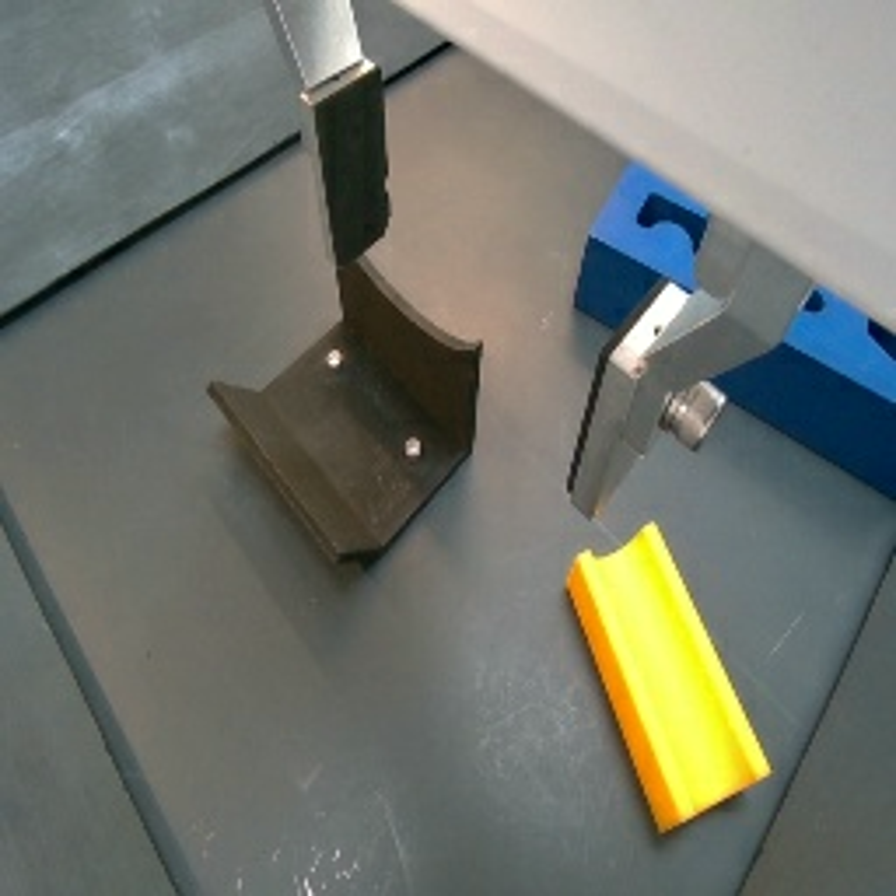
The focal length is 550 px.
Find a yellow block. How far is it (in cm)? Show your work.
Location: (687, 736)
Edge pixels: (611, 698), (713, 651)
Size in pixels = sqrt((713 - 611)**2 + (698 - 651)**2) = 112 px
Actual size ~ 5.1 cm
Depth = focal length * actual size / size in pixels = 550 * 5.1 / 112 = 25.0 cm
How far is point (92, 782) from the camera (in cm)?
24.3
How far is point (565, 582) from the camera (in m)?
0.307
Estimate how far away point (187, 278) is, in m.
0.408
